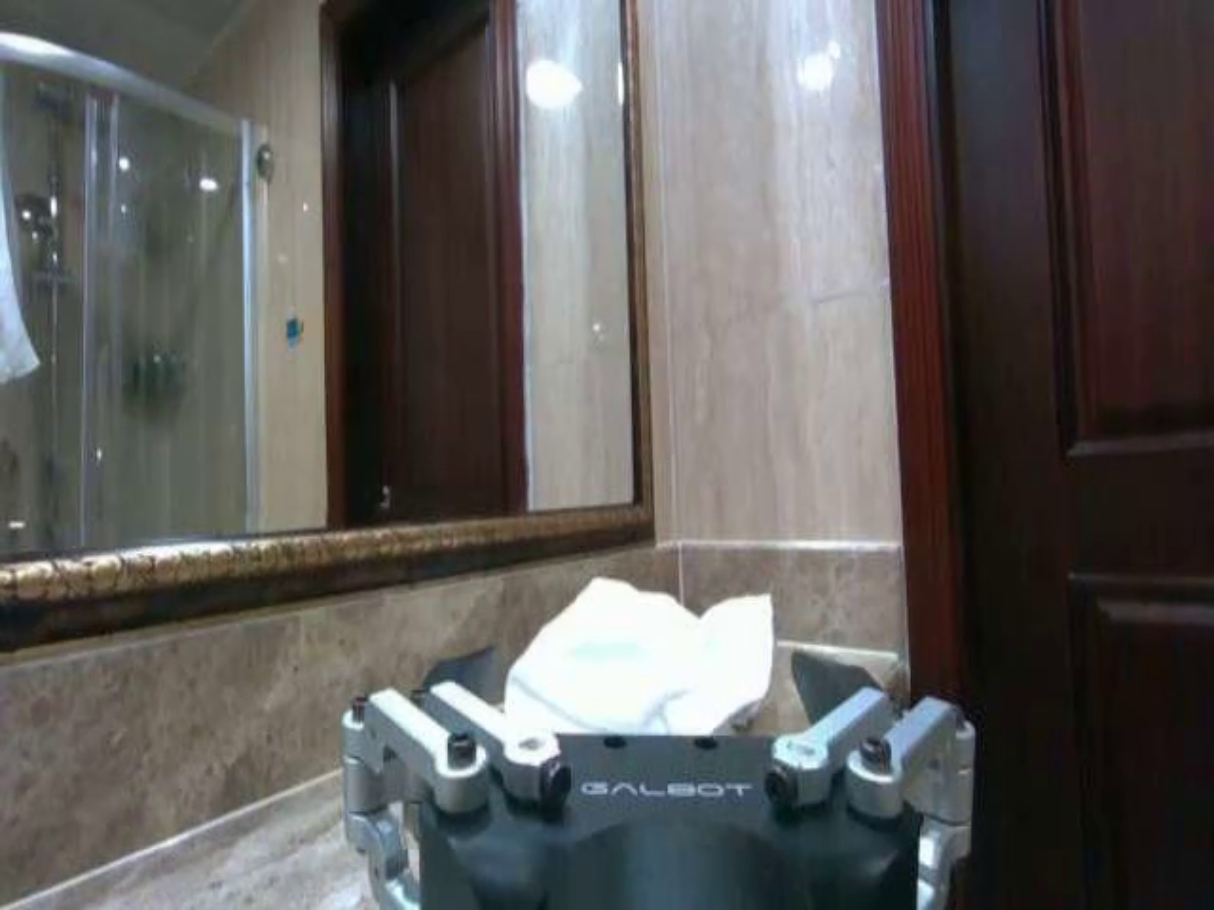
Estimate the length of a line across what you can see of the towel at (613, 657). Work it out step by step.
Actual size ≈ 25.1 cm
Endpoints: (526, 650), (771, 671)
Apparent size = √((771 − 526)² + (671 − 650)²) = 246 px
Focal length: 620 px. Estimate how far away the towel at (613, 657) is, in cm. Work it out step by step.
Distance from the camera = focal length × actual size / apparent size = 620 × 25.1 / 246 = 63.3 cm
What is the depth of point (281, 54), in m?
2.081
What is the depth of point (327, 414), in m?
1.780
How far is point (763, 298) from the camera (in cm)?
104.6
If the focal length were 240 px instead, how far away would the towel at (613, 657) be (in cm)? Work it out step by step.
Distance from the camera = focal length × actual size / apparent size = 240 × 25.1 / 246 = 24.5 cm
